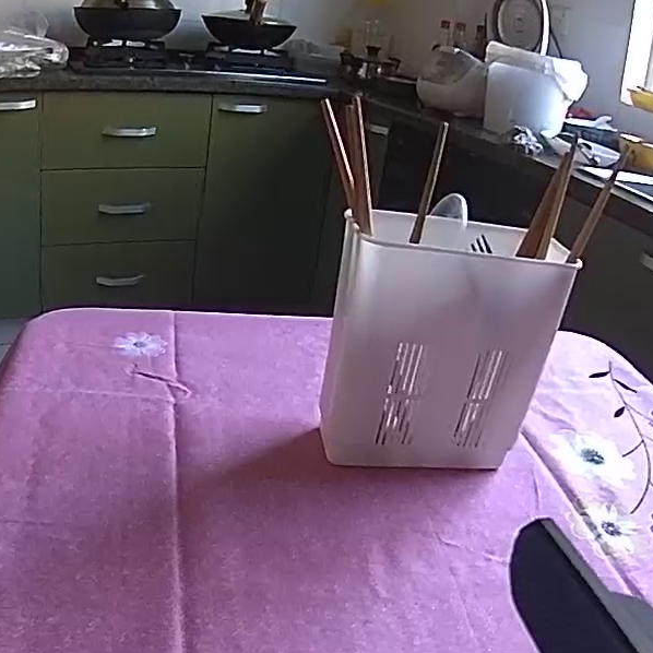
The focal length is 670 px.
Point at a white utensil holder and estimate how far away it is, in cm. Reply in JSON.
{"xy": [442, 331], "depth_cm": 38.1}
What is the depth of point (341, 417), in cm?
41.4
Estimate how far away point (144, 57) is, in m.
1.89
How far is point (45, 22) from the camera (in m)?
1.96
